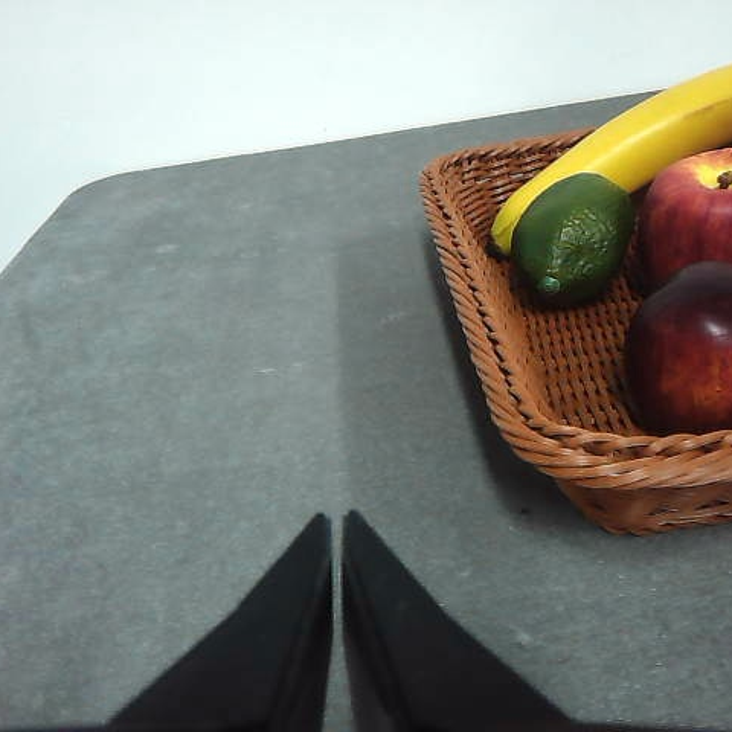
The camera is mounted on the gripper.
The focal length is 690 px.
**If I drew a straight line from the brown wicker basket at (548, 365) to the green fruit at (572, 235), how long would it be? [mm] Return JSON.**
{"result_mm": 64}

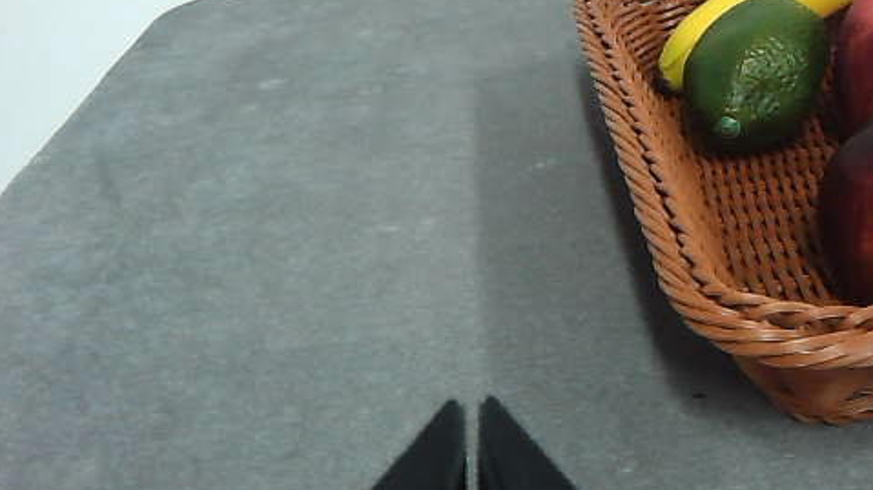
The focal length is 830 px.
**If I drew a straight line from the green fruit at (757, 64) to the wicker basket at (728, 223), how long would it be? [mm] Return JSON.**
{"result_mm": 66}

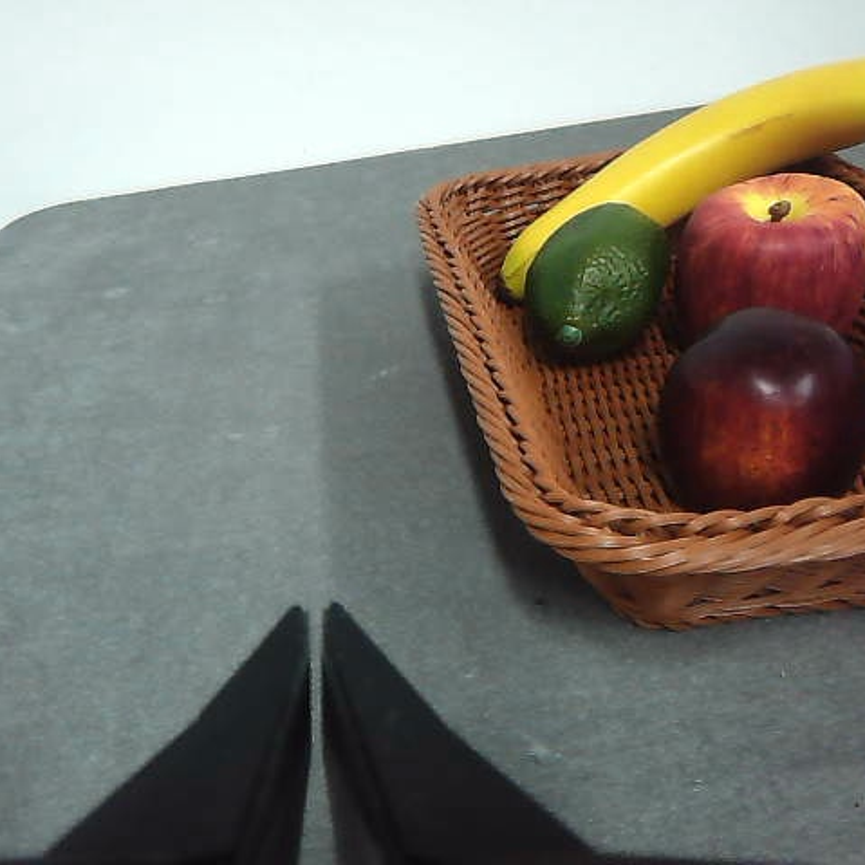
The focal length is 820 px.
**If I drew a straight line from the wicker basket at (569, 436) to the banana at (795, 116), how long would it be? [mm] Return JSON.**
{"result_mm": 182}

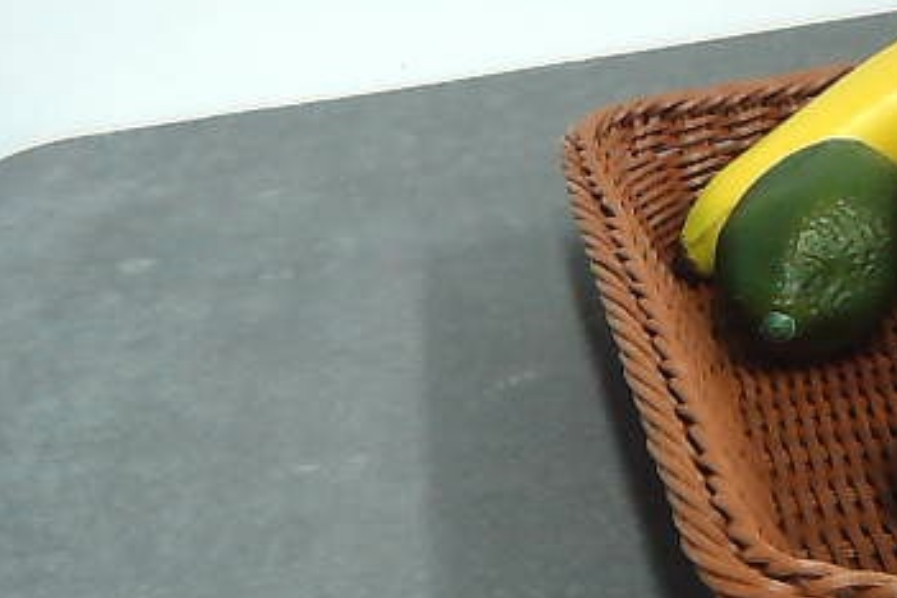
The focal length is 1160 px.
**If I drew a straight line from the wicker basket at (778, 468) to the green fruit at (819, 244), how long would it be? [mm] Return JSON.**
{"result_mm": 67}

